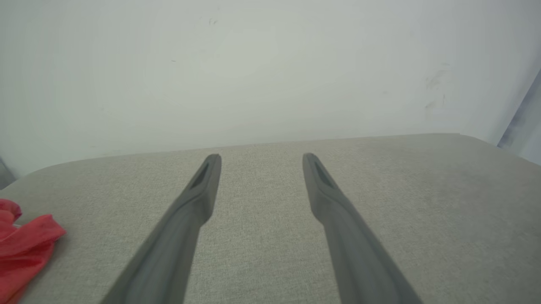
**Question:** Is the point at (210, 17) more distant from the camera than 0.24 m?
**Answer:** Yep.

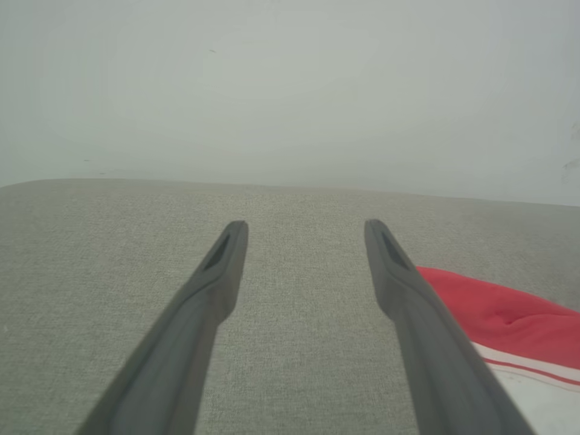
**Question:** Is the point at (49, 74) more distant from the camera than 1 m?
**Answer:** Nope.

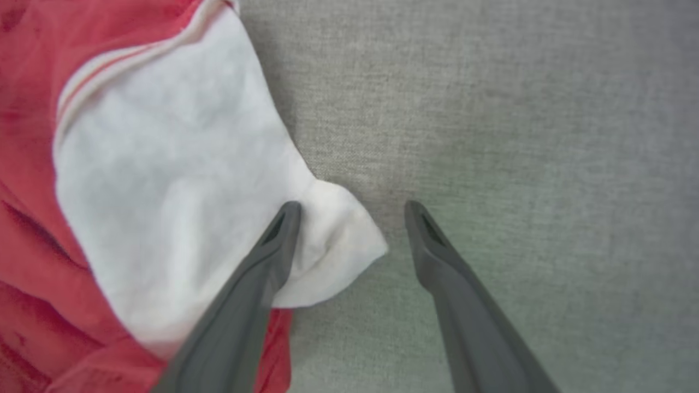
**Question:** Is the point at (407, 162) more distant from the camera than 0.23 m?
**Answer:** Nope.

